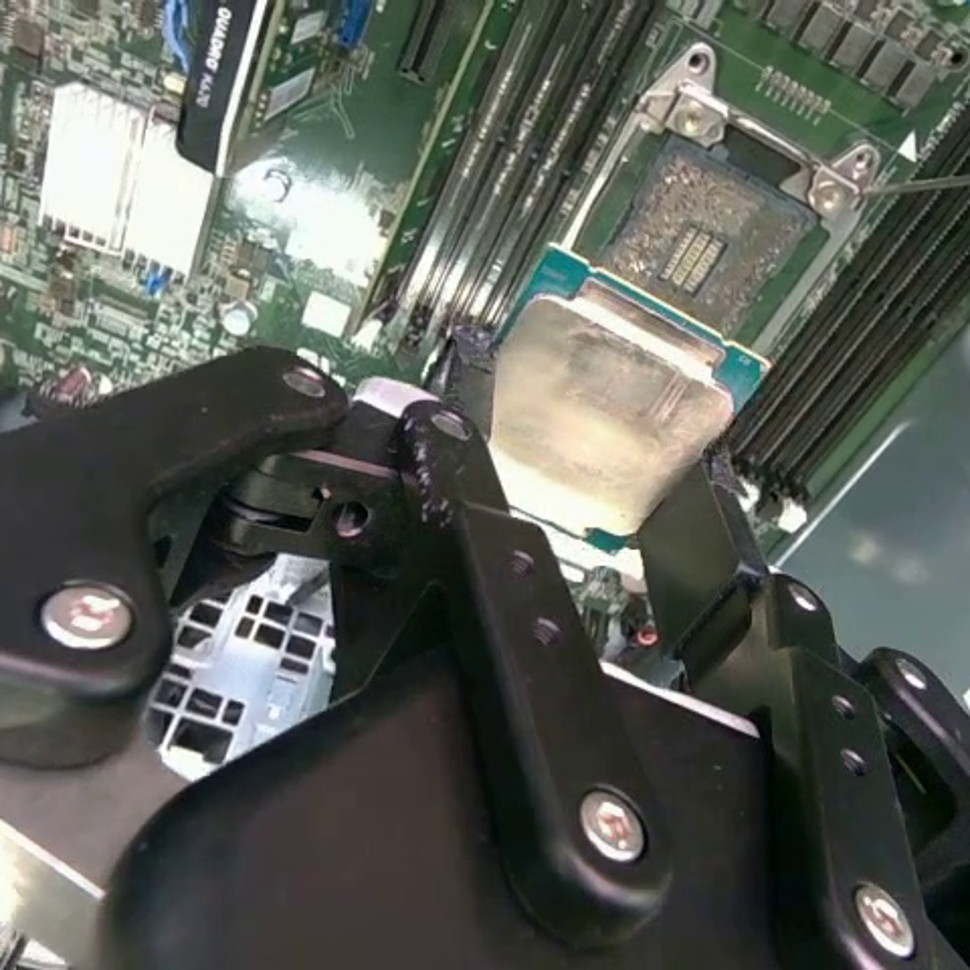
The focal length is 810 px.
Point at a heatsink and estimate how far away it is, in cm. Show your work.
Pixel: (118, 190)
Opposite edges: (48, 155), (211, 201)
Apparent size = √((211 - 48)² + (201 - 155)²) = 169 px
Physical size ≈ 4.5 cm
Depth = focal length × physical size / apparent size = 810 × 4.5 / 169 = 21.6 cm
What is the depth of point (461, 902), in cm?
5.8
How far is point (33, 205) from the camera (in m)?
0.24
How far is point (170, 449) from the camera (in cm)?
8.1
